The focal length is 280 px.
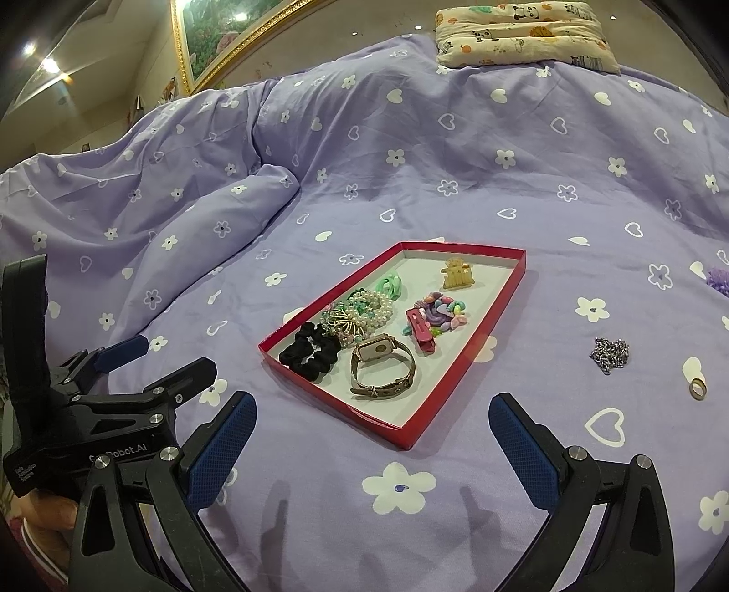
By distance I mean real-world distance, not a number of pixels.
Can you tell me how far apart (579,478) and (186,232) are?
2.479 feet

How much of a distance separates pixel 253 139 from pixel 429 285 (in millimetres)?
835

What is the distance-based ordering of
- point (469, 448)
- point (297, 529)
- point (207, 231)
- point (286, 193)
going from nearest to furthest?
point (297, 529)
point (469, 448)
point (207, 231)
point (286, 193)

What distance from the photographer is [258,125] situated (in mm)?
732

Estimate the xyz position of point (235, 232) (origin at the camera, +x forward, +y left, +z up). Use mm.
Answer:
(642, 348, 203)

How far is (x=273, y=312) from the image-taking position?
1.314 ft

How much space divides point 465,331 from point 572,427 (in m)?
0.146

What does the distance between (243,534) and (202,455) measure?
13.5cm

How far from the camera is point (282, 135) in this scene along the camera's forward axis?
0.707 m

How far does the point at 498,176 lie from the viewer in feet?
1.546

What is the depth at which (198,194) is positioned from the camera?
69.9 centimetres

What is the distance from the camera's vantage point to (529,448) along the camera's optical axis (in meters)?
0.071

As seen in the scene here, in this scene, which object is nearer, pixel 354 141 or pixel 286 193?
pixel 354 141

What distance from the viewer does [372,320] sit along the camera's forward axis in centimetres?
31.6

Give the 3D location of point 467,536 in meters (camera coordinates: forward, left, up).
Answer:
(0.109, -0.053, -0.122)

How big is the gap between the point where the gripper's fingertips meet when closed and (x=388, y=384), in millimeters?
119

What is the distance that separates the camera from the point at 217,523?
0.140 metres

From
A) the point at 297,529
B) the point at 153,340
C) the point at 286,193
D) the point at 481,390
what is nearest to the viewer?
the point at 297,529

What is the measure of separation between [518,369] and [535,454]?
16.5 centimetres

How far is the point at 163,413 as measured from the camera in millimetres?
101

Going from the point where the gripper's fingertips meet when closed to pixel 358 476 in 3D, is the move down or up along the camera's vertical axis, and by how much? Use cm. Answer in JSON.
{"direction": "down", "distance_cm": 7.2}

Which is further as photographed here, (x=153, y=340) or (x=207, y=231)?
(x=207, y=231)

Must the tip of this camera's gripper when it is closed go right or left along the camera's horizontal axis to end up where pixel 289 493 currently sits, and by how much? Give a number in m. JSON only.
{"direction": "left", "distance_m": 0.057}

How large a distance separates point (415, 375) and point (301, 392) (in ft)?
0.355

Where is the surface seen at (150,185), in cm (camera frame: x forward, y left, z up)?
(55.8, 63.3, 36.4)

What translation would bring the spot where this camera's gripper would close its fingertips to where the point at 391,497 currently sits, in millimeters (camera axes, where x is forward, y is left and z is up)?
(13, -11, -75)

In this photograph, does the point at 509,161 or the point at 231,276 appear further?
the point at 231,276
